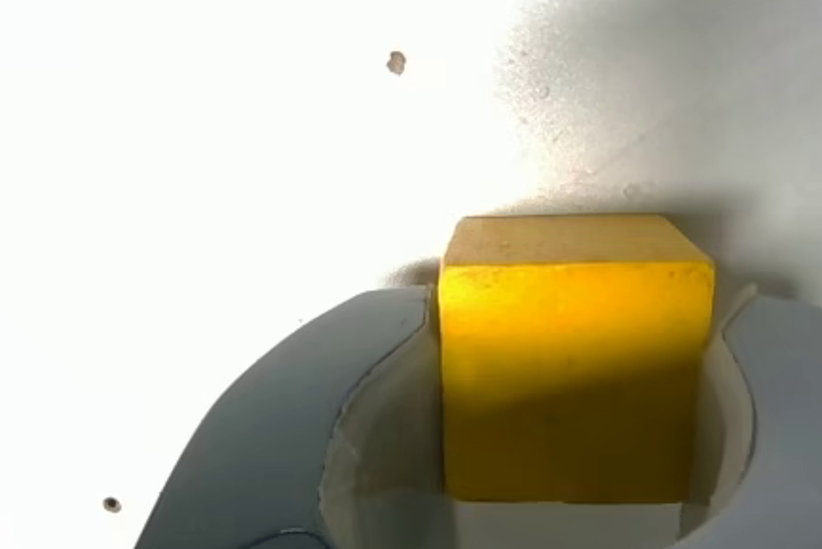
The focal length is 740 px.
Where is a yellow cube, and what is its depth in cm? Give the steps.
Position in the image: (574, 316)
Edge pixels: (443, 359), (699, 359)
Size in pixels = 699 − 443 = 256 px
Actual size ≈ 3.6 cm
Distance from the camera = focal length × actual size / size in pixels = 740 × 3.6 / 256 = 10.4 cm
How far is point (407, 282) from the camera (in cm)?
15.0
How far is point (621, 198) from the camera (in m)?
0.14
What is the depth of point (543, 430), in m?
0.11
